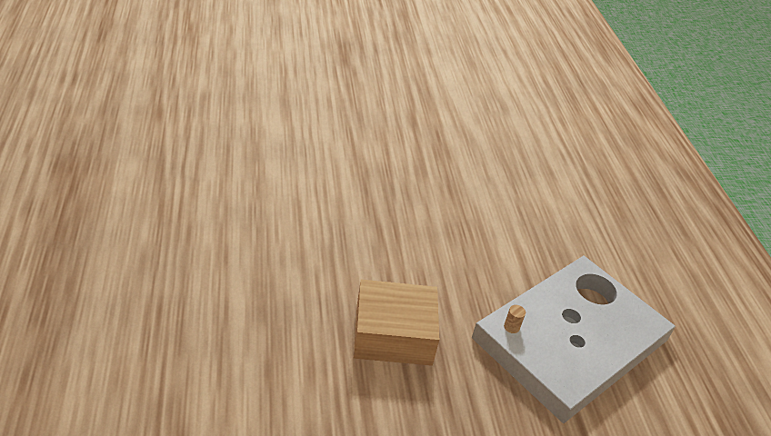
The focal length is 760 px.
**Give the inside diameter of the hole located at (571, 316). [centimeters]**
1.5 cm

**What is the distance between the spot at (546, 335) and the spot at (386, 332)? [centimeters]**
12.4 cm

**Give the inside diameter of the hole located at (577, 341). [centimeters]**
1.2 cm

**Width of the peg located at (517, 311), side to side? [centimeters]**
1.2 cm

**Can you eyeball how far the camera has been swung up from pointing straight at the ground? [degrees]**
48°

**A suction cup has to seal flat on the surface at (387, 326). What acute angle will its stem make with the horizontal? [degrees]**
90°

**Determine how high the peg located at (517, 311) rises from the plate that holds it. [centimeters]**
1.8 cm

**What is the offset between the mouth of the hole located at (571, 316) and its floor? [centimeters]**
0.9 cm

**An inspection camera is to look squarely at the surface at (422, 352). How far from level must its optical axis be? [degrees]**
0°

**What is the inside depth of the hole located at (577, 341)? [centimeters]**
0.9 cm

